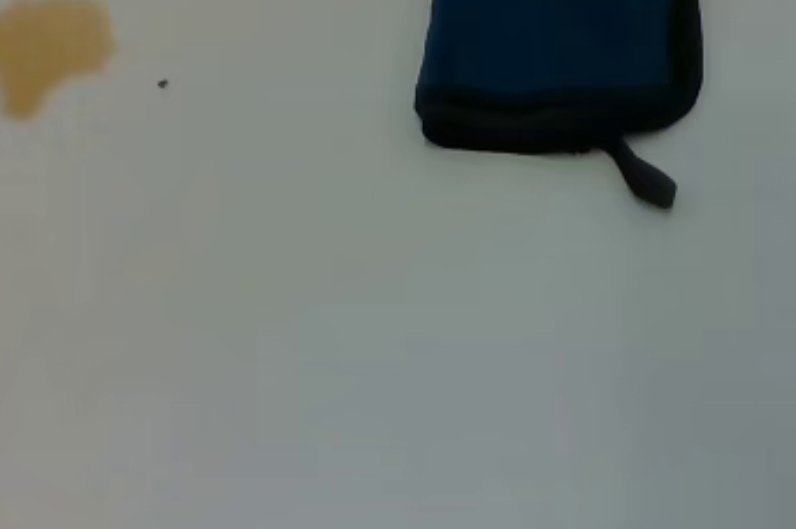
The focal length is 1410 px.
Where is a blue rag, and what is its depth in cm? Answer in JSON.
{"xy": [560, 26], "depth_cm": 56.6}
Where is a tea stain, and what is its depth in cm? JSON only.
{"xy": [40, 52], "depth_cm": 58.2}
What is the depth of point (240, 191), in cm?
54.8
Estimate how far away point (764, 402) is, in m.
0.501
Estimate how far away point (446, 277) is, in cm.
52.8
